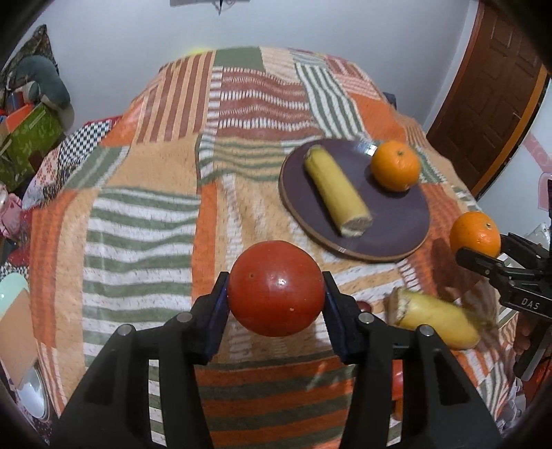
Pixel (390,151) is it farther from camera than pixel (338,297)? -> yes
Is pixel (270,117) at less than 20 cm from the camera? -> no
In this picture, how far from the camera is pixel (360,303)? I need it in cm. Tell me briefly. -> Roughly 14.7 cm.
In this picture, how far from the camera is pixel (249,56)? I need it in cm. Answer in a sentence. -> The depth is 37.7 cm.
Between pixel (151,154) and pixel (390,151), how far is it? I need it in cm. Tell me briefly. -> About 32.0 cm, straight-line.
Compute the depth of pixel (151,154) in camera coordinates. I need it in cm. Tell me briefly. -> Roughly 25.5 cm from the viewpoint.
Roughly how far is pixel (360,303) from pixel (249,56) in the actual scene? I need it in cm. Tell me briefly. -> Estimated: 51.9 cm.
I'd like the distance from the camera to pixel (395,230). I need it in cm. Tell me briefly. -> Somewhere near 20.5 cm.
